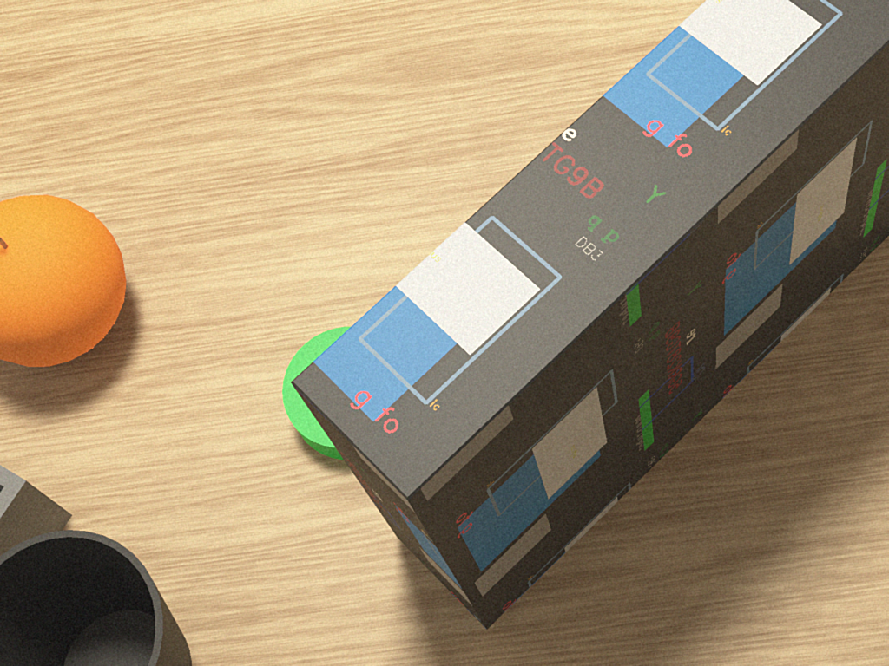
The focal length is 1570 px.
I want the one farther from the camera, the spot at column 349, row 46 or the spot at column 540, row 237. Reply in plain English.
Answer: Comparing the spot at column 349, row 46 with the spot at column 540, row 237, the object at greater depth is the spot at column 349, row 46.
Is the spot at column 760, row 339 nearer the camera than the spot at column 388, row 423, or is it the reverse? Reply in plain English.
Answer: Of the spot at column 760, row 339 and the spot at column 388, row 423, nearest the camera position is the spot at column 388, row 423.
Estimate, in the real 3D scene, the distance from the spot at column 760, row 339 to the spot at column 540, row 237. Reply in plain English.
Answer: Between the spot at column 760, row 339 and the spot at column 540, row 237, the distance is 7.6 inches.
